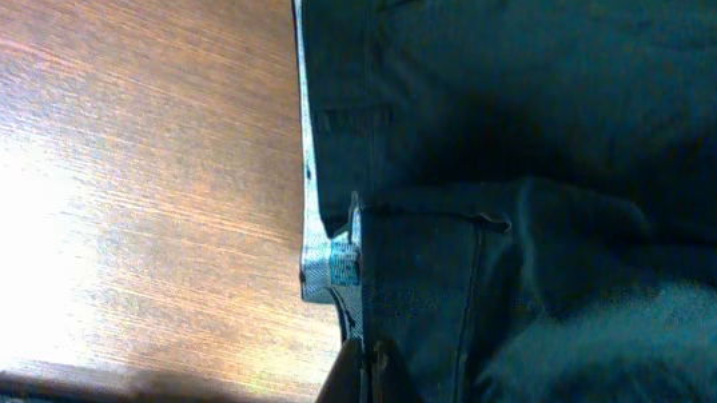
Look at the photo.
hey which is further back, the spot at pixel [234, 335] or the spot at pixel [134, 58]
the spot at pixel [234, 335]

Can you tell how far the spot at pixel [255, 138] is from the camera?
roughly 28.0 centimeters

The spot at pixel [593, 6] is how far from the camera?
roughly 28.2 centimeters

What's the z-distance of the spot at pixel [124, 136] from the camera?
roughly 26.8 centimeters

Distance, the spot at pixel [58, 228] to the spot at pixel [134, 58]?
roughly 11.7 centimeters

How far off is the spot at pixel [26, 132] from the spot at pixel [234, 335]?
roughly 17.9 centimeters

